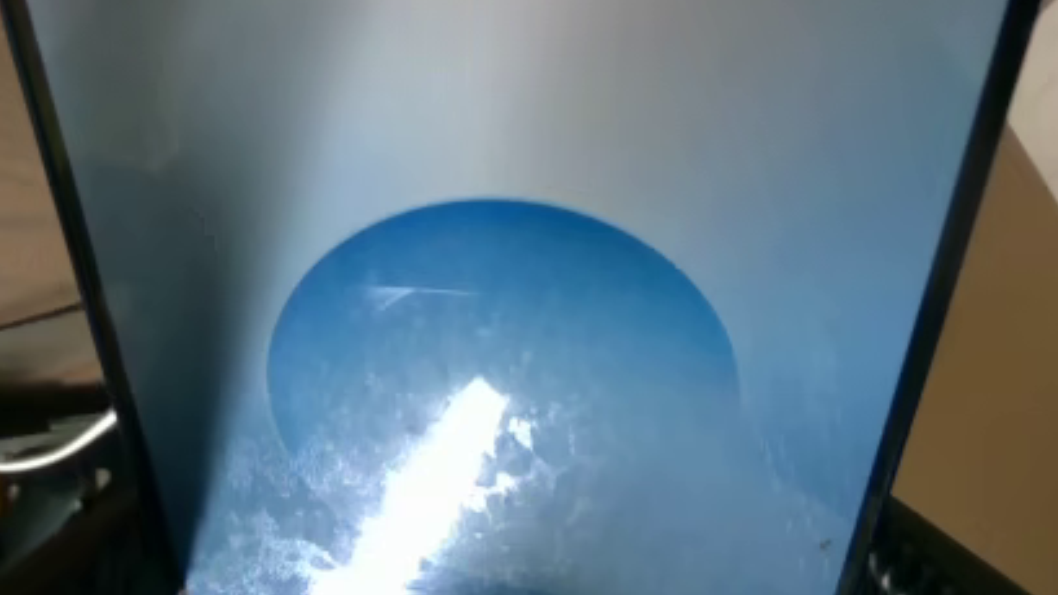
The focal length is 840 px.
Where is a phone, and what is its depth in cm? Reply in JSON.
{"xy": [518, 97], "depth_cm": 6.7}
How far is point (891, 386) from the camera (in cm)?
7.6
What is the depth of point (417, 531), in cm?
8.6
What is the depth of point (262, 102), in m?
0.07
